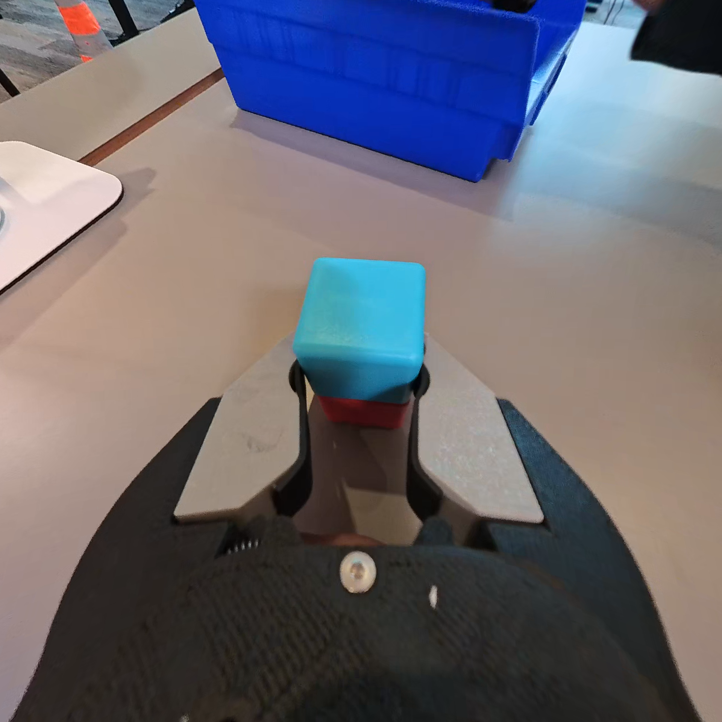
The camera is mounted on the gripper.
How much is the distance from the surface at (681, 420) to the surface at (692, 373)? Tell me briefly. I'd say 3.5 cm.
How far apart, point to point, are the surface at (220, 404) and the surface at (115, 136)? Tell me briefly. Somewhere around 36.9 cm.
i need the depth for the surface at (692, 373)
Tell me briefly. It's roughly 18.1 cm from the lens.
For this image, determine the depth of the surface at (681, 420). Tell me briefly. About 16.8 cm.
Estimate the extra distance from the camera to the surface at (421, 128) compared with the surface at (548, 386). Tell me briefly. 6.7 cm, approximately.
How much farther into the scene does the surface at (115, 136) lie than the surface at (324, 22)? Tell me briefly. 8.1 cm farther.
